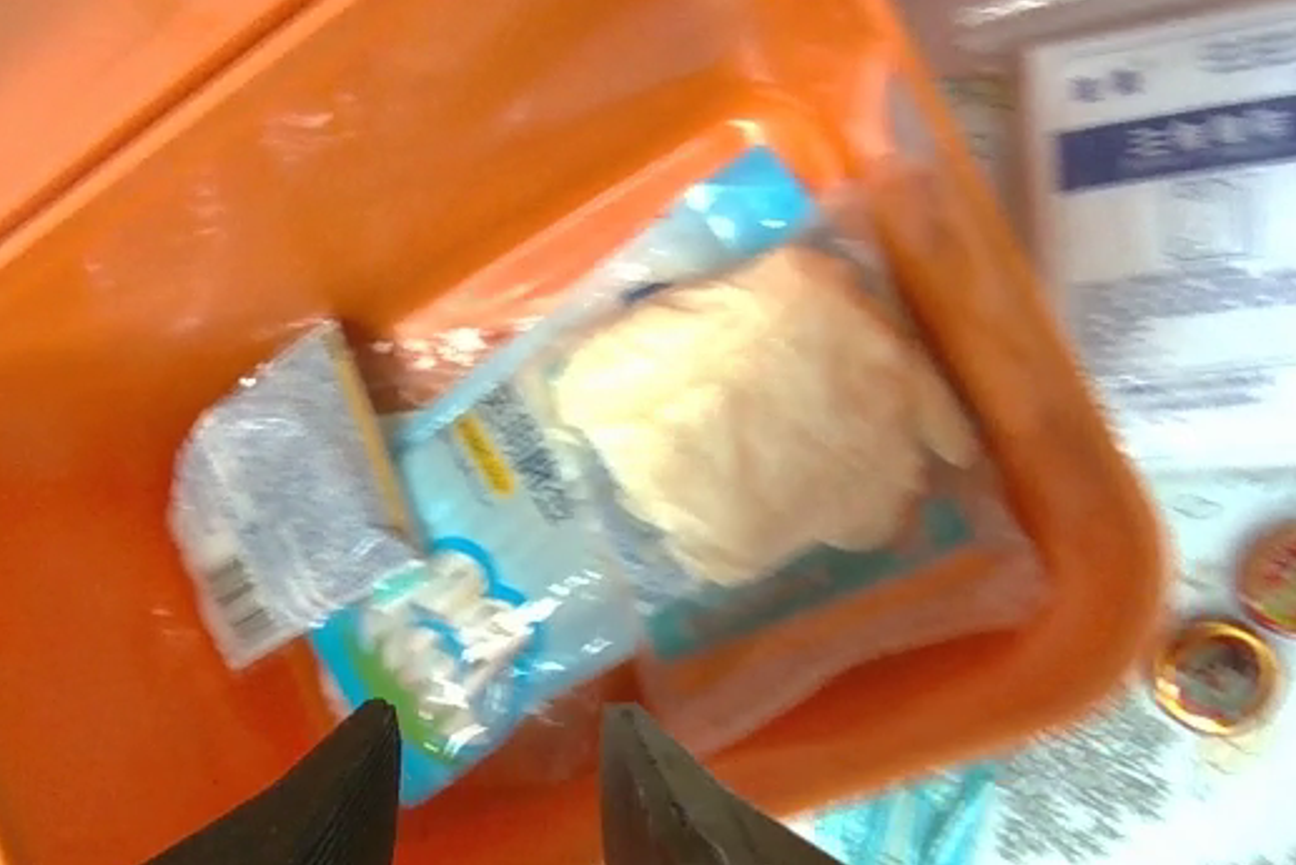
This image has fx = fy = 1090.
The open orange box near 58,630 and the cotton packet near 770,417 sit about 18 centimeters from each other.
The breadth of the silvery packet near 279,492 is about 7 centimeters.
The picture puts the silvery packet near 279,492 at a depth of 29 centimeters.
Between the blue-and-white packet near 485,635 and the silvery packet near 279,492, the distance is 7 centimeters.
